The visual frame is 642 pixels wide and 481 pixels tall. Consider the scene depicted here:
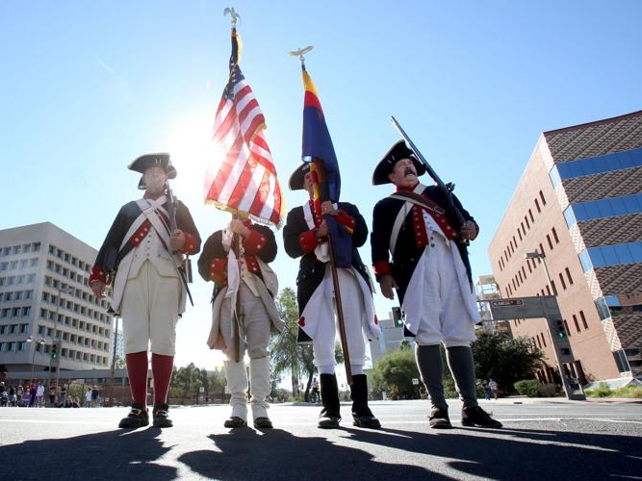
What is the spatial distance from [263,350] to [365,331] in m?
0.88

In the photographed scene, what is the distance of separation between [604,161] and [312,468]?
42.7 meters

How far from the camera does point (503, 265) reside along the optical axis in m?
57.2

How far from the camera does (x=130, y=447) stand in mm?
1998

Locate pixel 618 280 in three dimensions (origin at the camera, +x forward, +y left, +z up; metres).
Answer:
(33.51, -21.90, -2.95)

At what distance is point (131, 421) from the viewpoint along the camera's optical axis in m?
3.19

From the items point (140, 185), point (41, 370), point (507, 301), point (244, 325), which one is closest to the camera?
point (244, 325)

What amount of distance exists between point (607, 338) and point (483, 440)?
124 ft

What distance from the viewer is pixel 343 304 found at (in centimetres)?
371

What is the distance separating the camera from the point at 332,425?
2993 millimetres

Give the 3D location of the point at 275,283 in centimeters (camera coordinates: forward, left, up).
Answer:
(403, 42, -40)

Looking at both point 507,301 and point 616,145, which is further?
point 616,145

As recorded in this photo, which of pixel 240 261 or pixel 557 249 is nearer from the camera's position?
pixel 240 261

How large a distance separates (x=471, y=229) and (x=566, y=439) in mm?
1884

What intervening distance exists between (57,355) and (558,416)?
34138mm

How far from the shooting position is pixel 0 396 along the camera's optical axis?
28570mm

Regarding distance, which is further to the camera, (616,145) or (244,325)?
(616,145)

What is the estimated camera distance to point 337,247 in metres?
3.62

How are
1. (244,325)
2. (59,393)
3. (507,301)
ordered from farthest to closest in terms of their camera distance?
(59,393) > (507,301) > (244,325)

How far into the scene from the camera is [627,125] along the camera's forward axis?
37150 mm

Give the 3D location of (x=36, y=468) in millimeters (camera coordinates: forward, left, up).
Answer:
(1499, 1012, -808)

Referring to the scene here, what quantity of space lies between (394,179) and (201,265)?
2.03 metres

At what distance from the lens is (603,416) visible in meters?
3.44
